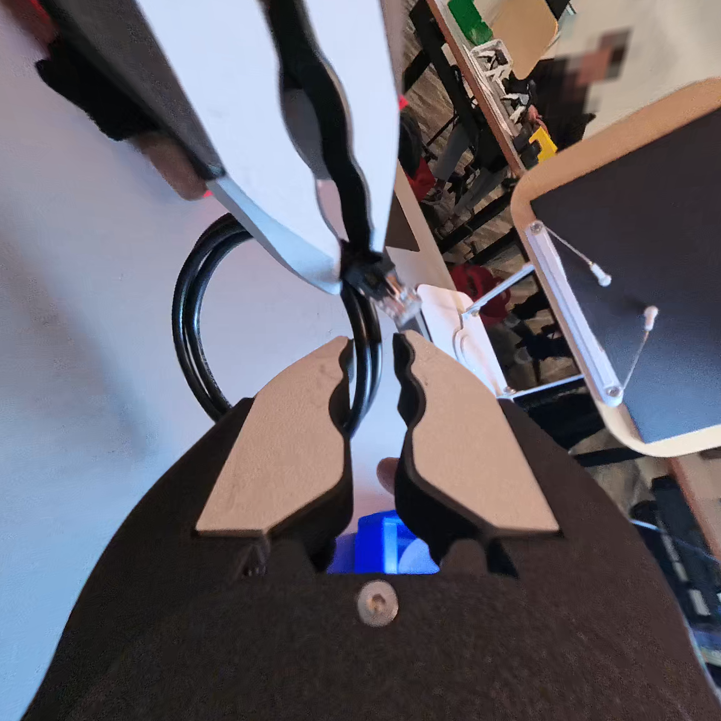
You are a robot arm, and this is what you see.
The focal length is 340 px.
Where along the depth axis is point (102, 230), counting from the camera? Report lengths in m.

around 0.234 m

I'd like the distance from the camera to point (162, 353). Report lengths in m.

around 0.228 m

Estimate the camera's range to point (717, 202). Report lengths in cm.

around 31.7 cm

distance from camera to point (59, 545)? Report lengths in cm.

around 16.7 cm

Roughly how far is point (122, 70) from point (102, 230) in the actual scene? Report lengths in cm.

around 20.1 cm

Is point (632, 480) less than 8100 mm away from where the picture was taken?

yes

